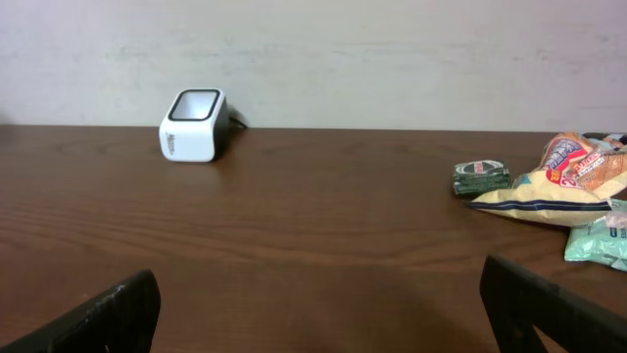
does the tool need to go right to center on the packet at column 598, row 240 Yes.
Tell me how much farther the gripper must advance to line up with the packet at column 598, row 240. About 18.4 centimeters.
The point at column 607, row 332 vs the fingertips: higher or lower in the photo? Lower.
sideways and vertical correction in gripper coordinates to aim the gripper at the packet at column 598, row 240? 28.0 centimeters right; 11.5 centimeters down.
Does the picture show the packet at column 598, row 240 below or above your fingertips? Above.
